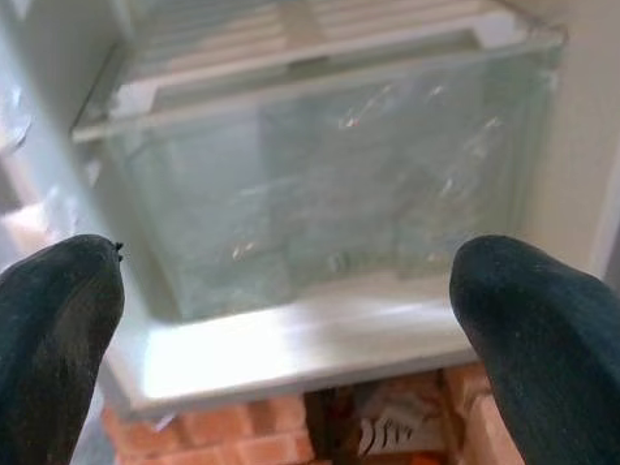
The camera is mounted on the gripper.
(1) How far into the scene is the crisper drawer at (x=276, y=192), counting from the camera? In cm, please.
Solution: 45.9
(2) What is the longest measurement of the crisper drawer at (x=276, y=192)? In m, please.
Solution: 0.341
